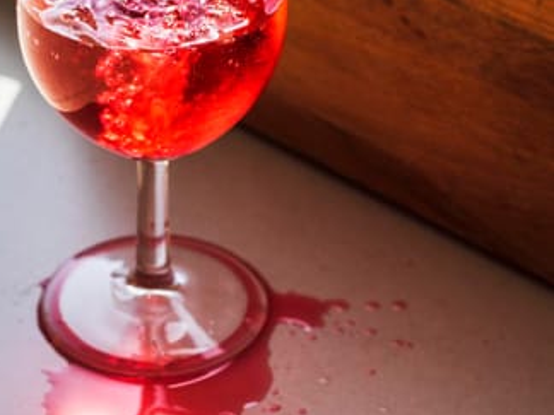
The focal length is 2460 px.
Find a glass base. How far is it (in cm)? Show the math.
Pixel: (153, 313)
Edge pixels: (40, 313), (267, 308)
Span in the image = √((267 - 40)² + (313 - 308)²) = 227 px
Actual span ≈ 7.0 cm
Depth = focal length · actual span / span in the image = 2460 · 7.0 / 227 = 75.9 cm
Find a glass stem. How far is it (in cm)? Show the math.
Pixel: (153, 226)
Edge pixels: (151, 161), (153, 286)
Span in the image = √((153 - 151)² + (286 - 161)²) = 125 px
Actual span ≈ 3.8 cm
Depth = focal length · actual span / span in the image = 2460 · 3.8 / 125 = 74.8 cm
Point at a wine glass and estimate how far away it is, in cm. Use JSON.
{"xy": [151, 99], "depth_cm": 69.3}
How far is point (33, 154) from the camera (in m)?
0.815
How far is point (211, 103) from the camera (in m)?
0.698
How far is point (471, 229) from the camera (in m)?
0.769
